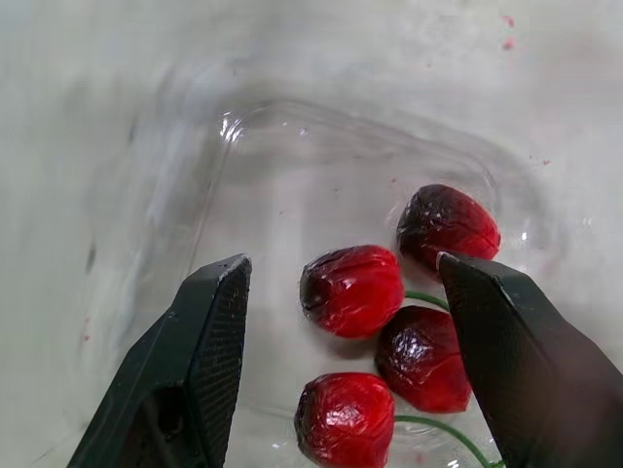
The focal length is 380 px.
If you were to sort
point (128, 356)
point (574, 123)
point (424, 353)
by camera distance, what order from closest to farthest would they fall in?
point (128, 356), point (424, 353), point (574, 123)

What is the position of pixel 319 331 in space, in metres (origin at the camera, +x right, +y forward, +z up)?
(0.002, 0.120, -0.031)

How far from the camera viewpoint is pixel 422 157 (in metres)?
0.133

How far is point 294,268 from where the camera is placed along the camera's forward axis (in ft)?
0.408

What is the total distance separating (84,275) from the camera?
4.68 inches

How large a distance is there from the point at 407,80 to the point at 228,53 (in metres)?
0.064

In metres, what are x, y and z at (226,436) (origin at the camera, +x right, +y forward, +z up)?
(-0.018, 0.078, -0.041)

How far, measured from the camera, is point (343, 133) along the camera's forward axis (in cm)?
13.3

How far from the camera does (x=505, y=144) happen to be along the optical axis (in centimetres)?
13.6

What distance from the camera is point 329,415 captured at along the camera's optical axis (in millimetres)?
100

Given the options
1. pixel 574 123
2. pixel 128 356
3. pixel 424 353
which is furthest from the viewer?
pixel 574 123

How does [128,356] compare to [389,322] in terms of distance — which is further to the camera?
[389,322]

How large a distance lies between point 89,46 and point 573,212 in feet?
0.585

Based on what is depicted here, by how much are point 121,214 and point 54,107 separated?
42mm

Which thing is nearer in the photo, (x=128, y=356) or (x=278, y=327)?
(x=128, y=356)

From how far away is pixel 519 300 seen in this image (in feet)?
0.228

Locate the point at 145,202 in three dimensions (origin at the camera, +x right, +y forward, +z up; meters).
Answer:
(-0.055, 0.125, 0.011)

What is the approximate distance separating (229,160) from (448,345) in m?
0.090

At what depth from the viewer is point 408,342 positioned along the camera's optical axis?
0.112m

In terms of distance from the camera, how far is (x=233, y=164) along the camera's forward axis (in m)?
0.129

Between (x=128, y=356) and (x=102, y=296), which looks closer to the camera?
(x=128, y=356)

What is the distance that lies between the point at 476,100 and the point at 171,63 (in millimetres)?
109
